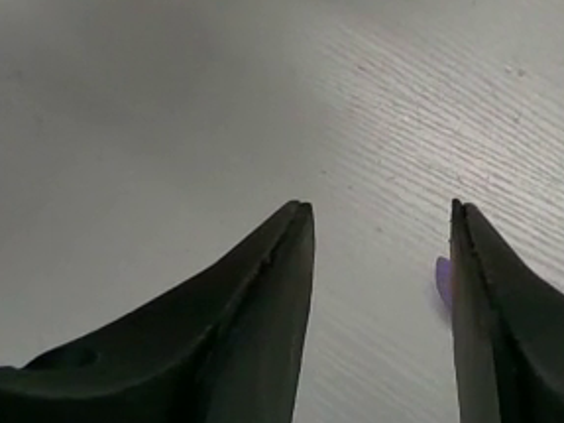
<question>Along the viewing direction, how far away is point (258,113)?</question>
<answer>0.369 meters</answer>
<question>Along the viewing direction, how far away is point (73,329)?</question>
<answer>0.374 meters</answer>
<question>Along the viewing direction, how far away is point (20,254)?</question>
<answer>0.387 meters</answer>
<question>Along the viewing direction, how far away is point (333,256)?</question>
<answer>0.348 meters</answer>
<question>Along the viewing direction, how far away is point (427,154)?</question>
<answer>0.344 meters</answer>
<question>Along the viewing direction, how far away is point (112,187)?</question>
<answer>0.381 meters</answer>
